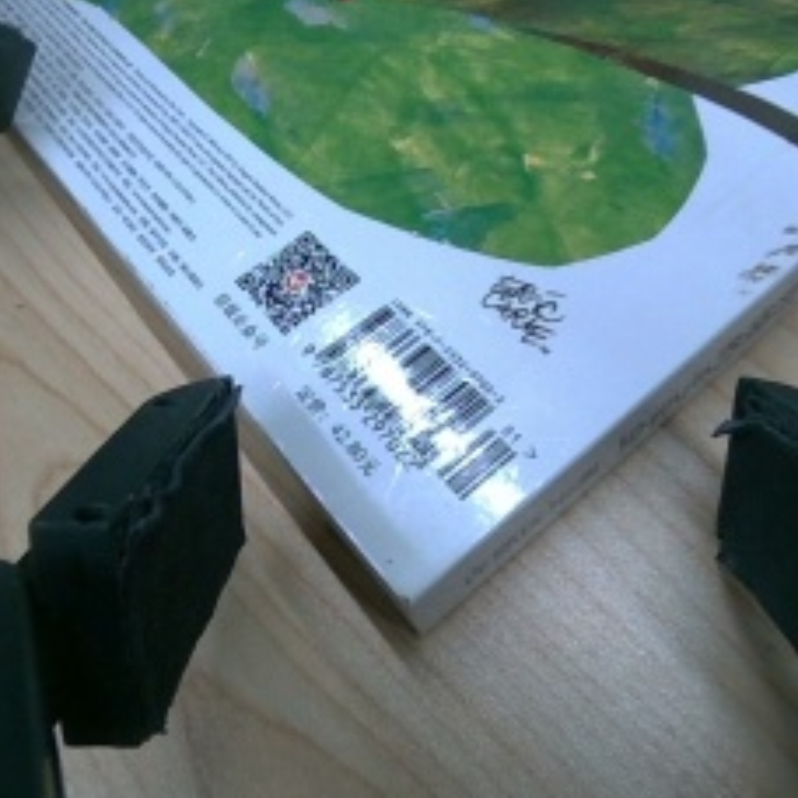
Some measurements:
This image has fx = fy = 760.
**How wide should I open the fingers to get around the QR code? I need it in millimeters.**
13 millimeters

